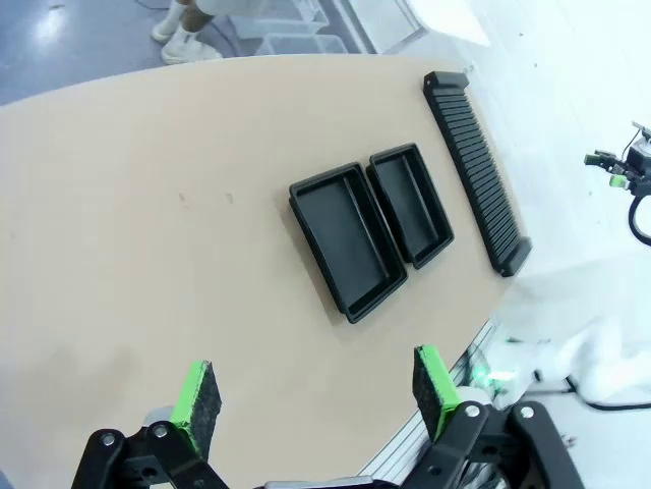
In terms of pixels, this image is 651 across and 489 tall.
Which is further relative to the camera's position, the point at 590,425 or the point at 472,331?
the point at 590,425

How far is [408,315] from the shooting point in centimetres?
56.8

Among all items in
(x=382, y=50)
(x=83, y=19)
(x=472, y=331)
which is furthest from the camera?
(x=382, y=50)

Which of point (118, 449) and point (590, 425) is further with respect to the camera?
point (590, 425)

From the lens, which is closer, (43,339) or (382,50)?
(43,339)

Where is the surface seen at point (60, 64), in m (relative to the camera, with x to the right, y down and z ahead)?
(-0.988, -0.692, 1.007)

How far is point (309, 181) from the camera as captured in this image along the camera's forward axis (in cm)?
45.5

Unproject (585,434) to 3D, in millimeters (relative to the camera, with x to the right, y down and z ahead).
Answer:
(1672, 1181, 1704)

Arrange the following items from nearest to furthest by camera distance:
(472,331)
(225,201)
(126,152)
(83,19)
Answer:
(126,152) < (225,201) < (472,331) < (83,19)

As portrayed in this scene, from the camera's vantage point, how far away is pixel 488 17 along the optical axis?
1472mm

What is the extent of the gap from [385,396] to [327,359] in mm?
125

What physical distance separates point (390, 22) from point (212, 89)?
200.2 centimetres

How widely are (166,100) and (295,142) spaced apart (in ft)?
0.606

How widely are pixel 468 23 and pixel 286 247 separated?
117.4 cm

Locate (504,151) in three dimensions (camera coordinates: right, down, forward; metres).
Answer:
(0.945, -0.510, 1.725)

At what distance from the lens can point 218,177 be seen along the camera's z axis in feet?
1.350

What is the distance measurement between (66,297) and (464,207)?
720 millimetres

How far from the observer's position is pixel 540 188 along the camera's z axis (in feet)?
5.434

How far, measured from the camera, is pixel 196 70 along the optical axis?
41.5 cm

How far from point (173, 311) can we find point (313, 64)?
0.433 m

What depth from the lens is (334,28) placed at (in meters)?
1.936

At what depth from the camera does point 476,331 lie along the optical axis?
0.693 meters

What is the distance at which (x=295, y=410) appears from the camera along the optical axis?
0.414m
